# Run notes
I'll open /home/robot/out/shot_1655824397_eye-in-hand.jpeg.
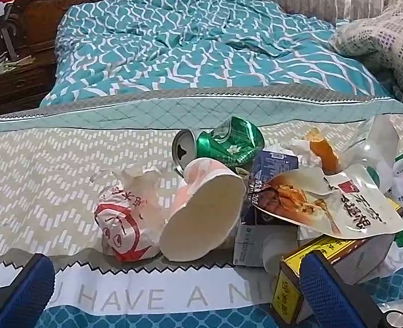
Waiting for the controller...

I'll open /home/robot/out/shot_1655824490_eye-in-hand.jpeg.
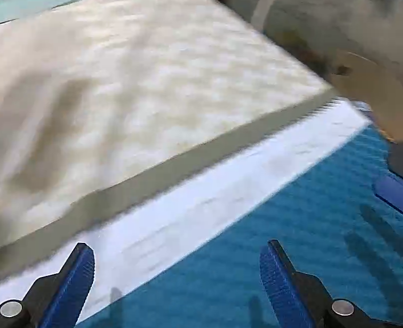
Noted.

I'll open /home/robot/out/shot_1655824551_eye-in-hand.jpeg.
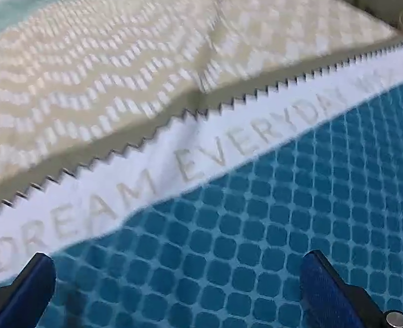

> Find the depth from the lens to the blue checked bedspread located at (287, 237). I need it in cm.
13.9
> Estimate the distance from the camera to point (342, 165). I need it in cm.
16.7
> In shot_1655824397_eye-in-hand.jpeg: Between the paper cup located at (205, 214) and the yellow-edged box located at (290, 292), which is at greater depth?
paper cup
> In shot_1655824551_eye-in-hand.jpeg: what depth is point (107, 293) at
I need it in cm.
11.9
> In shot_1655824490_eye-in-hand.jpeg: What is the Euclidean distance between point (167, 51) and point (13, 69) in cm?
14.7
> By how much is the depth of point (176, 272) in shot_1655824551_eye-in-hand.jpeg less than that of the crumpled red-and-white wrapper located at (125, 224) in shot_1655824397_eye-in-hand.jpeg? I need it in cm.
10.8
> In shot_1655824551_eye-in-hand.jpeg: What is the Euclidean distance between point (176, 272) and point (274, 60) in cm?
18.0
